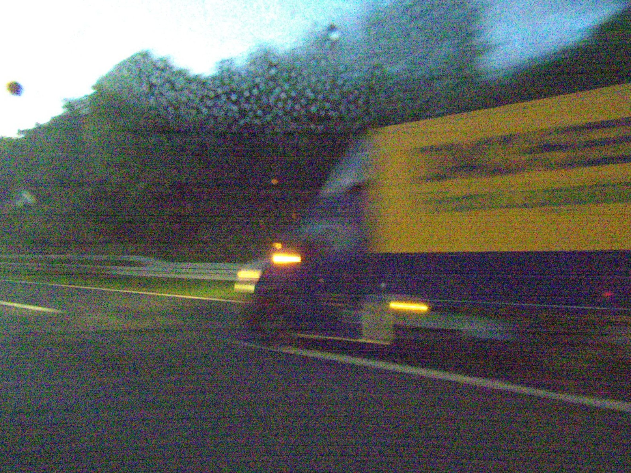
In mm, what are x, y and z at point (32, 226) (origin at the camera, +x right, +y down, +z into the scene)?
(-20800, -704, 28012)

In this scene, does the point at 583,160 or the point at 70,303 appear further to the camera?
the point at 70,303

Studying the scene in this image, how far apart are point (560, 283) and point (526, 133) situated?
61.1 inches

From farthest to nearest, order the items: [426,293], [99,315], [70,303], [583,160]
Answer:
[70,303]
[99,315]
[426,293]
[583,160]

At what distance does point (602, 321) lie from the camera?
380 cm

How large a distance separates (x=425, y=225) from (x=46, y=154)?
34734 mm

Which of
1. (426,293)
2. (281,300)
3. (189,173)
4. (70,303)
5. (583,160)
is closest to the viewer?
(583,160)

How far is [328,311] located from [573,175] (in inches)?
125

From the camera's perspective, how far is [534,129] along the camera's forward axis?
13.6 feet

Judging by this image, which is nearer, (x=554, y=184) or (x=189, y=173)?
(x=554, y=184)

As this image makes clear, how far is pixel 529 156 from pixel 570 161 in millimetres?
366

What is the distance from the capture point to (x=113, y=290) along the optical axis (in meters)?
13.7

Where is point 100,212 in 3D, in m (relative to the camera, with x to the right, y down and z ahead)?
(-14.14, -1.49, 25.17)

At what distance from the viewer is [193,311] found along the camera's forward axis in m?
9.03

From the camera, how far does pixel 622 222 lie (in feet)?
12.4

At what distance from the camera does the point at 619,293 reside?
3.74 meters

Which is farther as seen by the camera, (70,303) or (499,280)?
(70,303)

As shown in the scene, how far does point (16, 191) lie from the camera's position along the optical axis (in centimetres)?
3729

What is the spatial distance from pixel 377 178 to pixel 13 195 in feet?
122

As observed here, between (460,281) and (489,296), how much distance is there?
32 cm

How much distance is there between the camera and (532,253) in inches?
162

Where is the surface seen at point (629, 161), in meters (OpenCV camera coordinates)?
(2.97, -0.69, 3.75)

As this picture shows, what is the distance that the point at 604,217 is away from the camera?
382 centimetres
